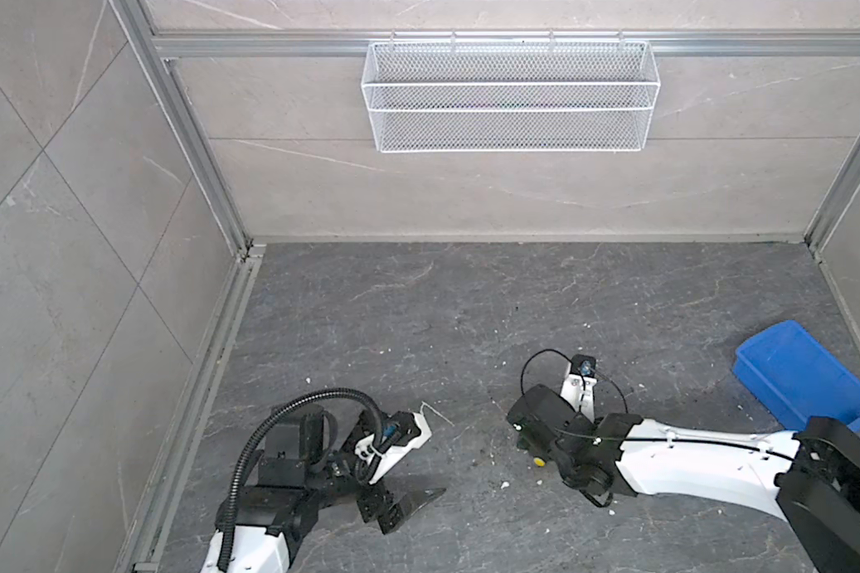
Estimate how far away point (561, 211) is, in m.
1.219
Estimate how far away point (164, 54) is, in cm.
93.6
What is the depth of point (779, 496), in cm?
47.1
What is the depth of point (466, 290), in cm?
115.5
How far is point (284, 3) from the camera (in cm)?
90.2
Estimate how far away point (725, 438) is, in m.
0.558
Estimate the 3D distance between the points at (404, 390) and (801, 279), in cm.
78.5
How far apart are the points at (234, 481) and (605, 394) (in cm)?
61.7
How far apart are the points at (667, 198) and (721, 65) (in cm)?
27.7
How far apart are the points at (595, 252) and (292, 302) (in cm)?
59.9
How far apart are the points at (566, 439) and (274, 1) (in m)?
0.759
